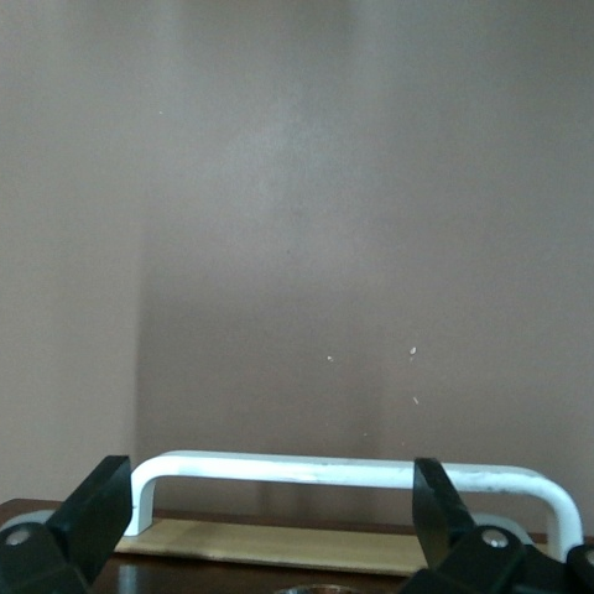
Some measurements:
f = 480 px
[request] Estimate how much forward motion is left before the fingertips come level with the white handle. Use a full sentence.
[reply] Along the gripper's pointing direction, the white handle lies ahead of the fingertips by 21 millimetres.
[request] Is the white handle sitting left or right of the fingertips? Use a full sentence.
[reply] To line up with the white handle, the gripper must shift left.
